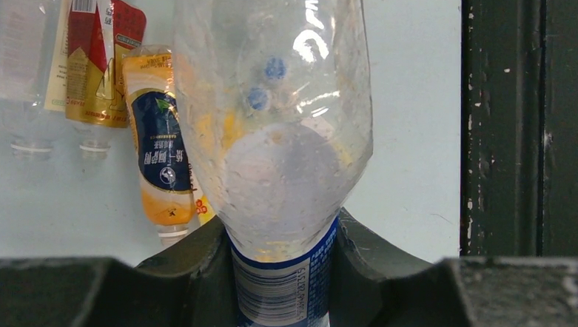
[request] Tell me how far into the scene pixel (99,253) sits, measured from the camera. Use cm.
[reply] 41.9
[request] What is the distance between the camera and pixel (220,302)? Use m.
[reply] 0.081
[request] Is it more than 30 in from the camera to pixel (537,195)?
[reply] No
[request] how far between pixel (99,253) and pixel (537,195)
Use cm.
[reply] 50.2
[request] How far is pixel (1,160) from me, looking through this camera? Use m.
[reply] 0.460
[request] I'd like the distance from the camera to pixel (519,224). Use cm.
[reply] 28.9
